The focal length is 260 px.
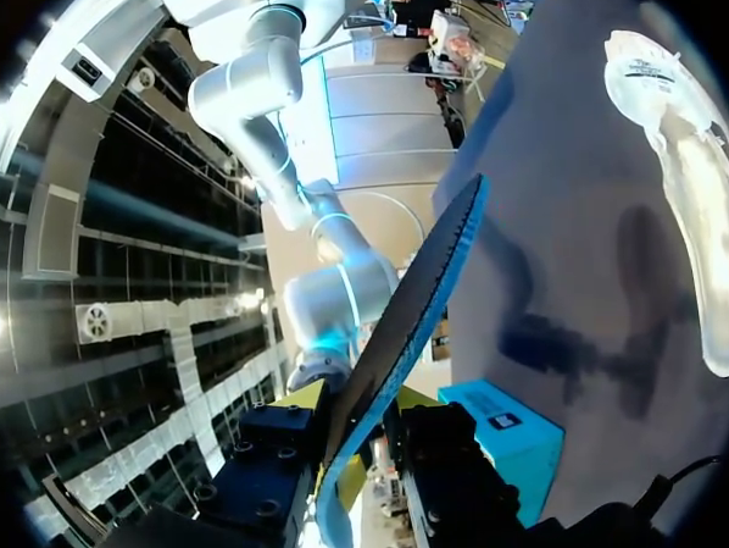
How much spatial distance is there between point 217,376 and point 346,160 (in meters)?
5.110

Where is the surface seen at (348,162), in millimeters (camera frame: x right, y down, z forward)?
(-140, -980, 2127)

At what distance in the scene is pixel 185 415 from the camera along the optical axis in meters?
3.364

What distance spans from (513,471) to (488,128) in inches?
25.59

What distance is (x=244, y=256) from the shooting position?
6188 mm

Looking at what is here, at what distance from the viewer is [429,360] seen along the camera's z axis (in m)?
1.665

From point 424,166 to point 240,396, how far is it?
6.218m

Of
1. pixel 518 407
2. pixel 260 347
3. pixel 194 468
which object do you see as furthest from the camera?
pixel 260 347

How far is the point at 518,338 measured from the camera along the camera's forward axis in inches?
17.70

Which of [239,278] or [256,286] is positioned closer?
[239,278]

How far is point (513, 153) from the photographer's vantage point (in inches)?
15.32

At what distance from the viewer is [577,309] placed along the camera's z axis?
0.913 feet

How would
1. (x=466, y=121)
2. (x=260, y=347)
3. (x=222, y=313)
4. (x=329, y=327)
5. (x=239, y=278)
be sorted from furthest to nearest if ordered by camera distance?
(x=260, y=347) → (x=239, y=278) → (x=222, y=313) → (x=466, y=121) → (x=329, y=327)

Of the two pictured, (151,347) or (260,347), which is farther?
(260,347)

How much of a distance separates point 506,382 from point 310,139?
6.065 feet

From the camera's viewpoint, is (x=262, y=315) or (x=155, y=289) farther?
(x=262, y=315)

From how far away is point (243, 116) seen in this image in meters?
0.319

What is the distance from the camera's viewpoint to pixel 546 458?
0.257 m

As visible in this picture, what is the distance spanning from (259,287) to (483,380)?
6.777 m

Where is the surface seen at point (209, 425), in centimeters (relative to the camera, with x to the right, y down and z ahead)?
(-314.8, 305.0, 386.8)

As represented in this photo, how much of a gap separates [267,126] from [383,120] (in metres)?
2.206

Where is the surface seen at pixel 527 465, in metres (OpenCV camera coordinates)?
(0.258, 0.293, 0.256)

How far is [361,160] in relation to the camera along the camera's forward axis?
6.997 ft
